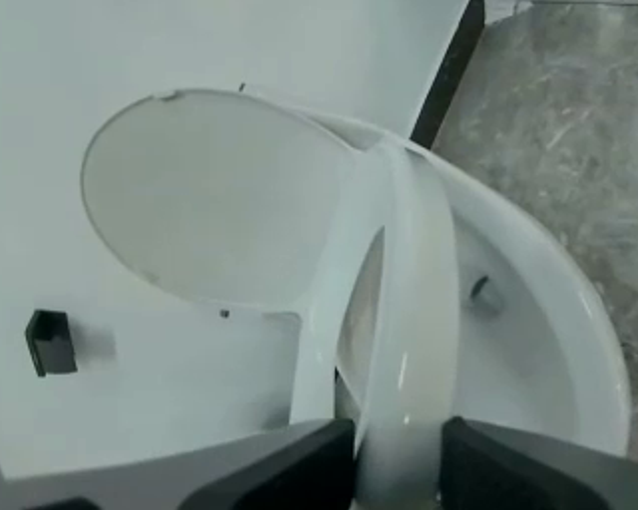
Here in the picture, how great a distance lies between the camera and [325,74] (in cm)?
75.0

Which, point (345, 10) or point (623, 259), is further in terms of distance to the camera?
point (345, 10)

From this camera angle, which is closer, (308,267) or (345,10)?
(308,267)

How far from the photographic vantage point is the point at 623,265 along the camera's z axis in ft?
1.237

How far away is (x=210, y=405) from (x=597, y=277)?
1.373m

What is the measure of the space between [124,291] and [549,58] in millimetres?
1326

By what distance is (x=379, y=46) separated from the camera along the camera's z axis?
74.2 cm

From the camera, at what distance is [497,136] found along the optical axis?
0.682 metres

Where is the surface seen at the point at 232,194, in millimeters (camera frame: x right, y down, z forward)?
(-138, -95, 480)

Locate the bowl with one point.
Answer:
[577,343]

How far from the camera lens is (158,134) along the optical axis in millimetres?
431

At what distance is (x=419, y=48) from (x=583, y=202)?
64.1 centimetres

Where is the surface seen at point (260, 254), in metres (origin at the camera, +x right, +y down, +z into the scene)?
(-0.101, -0.002, 0.525)

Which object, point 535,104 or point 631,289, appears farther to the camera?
point 535,104

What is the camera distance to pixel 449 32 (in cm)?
75.4

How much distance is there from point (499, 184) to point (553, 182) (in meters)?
0.149

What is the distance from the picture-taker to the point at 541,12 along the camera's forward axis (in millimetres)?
557

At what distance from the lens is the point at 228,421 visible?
4.104ft
